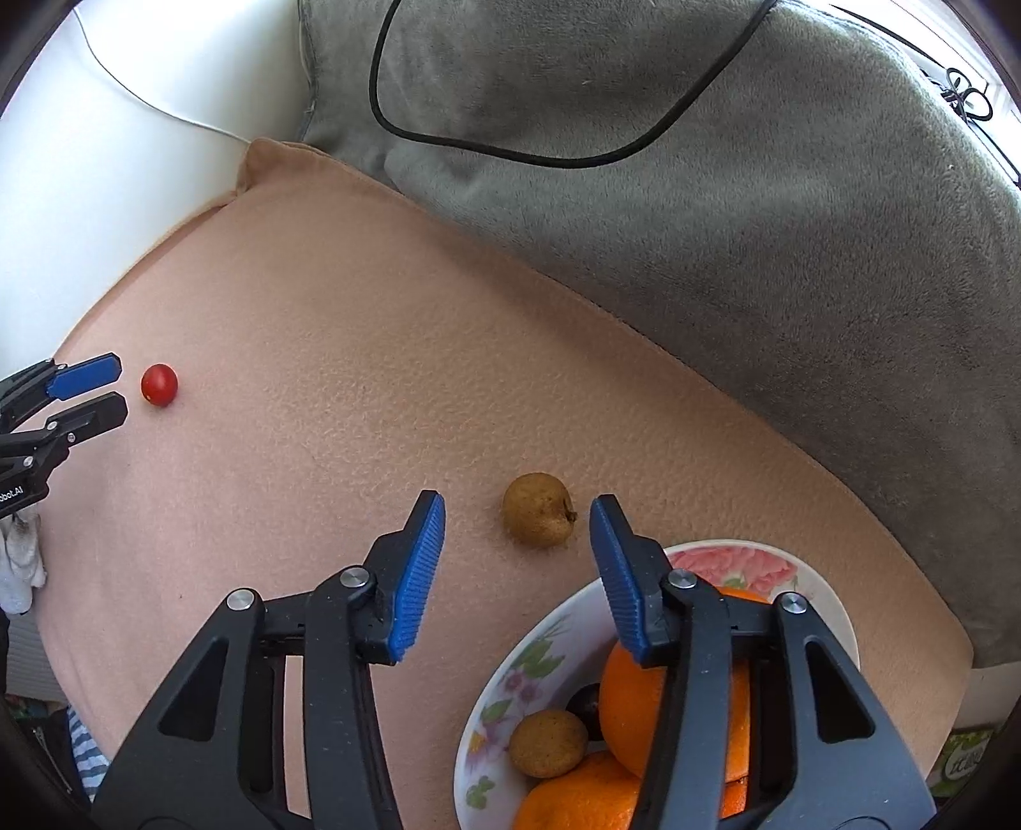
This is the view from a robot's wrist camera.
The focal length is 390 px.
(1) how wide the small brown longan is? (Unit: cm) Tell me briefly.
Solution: I'd say 2.8 cm.
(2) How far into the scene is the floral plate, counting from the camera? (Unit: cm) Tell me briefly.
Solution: Its depth is about 12.5 cm.
